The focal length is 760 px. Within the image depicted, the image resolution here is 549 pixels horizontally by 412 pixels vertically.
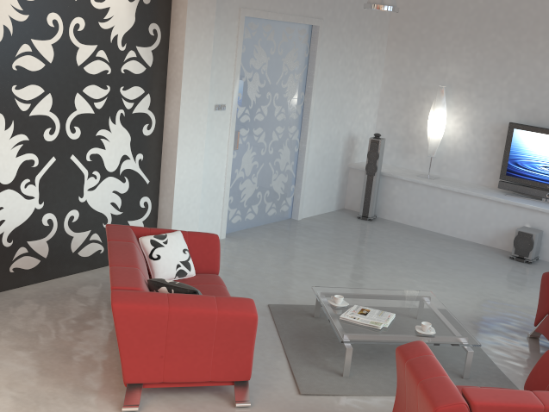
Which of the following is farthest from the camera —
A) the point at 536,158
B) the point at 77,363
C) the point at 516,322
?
the point at 536,158

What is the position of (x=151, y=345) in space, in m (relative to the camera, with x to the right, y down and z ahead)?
(-0.77, 0.87, 4.86)

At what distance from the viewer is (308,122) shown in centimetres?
967

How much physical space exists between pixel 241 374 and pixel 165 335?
59cm

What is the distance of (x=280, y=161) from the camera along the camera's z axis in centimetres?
955

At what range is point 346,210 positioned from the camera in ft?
35.3

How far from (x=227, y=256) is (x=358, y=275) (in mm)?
1402

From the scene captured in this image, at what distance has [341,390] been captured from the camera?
5.34 m

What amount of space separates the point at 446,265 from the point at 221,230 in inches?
102

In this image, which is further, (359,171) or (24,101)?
(359,171)

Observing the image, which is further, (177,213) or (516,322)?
(177,213)

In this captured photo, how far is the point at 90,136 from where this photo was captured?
6.98m

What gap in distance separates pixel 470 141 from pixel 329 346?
5.14 m

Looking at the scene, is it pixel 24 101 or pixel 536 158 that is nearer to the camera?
pixel 24 101

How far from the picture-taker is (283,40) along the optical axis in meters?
9.06

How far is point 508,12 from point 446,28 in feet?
2.90

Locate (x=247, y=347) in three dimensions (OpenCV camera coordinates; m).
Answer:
(-0.17, 0.93, 5.02)

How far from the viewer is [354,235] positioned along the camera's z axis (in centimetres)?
949

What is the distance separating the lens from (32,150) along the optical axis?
21.4 ft

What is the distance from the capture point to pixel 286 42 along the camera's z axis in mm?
9108

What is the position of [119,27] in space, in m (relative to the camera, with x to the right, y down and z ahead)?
(-1.37, -1.59, 6.96)

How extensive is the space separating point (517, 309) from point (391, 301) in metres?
1.74

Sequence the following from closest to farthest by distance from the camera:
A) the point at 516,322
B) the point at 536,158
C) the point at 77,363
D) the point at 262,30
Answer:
the point at 77,363 → the point at 516,322 → the point at 262,30 → the point at 536,158
